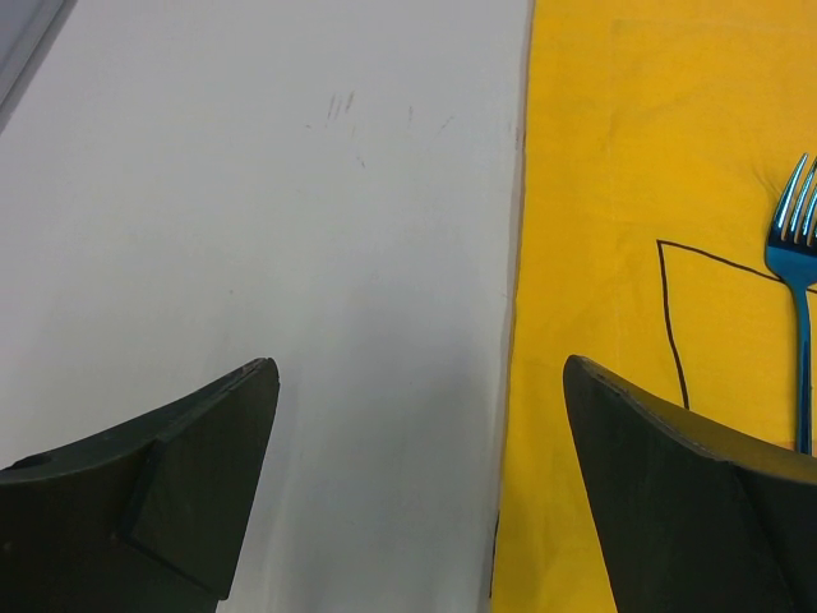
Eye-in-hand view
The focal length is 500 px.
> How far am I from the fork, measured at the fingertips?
roughly 18.6cm
